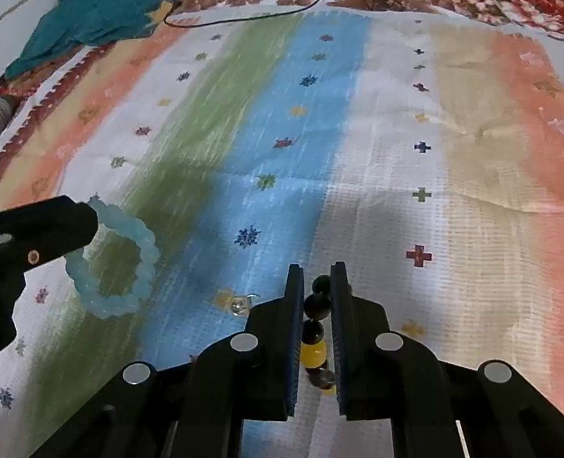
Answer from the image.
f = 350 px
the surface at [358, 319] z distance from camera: 9.1 centimetres
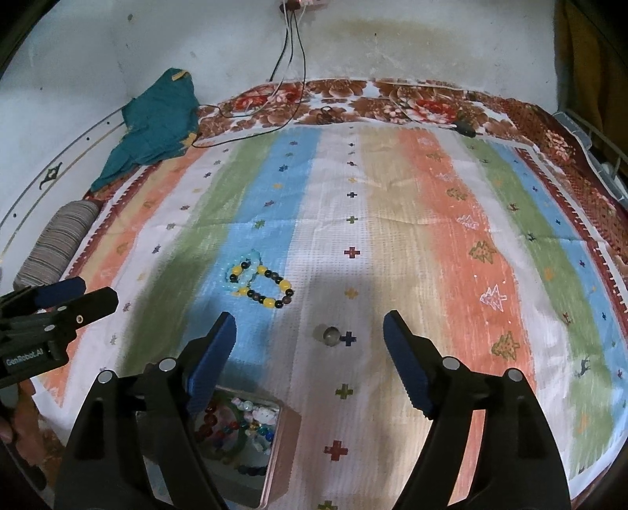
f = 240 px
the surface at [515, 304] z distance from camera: 22.5 centimetres
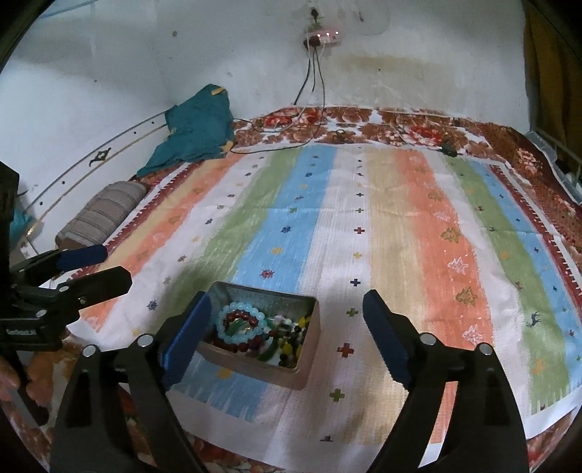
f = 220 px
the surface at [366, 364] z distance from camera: 22.4 centimetres
